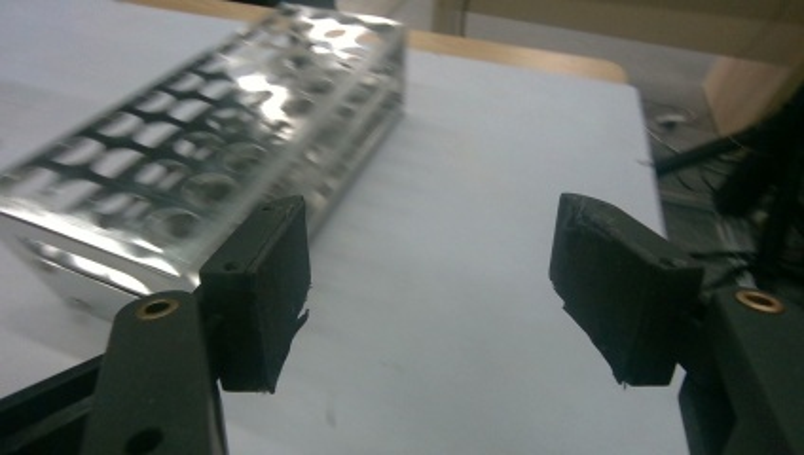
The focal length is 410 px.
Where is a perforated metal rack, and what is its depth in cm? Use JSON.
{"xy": [260, 126], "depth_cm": 20.2}
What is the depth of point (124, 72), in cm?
38.3
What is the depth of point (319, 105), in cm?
22.0
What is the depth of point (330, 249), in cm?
24.7
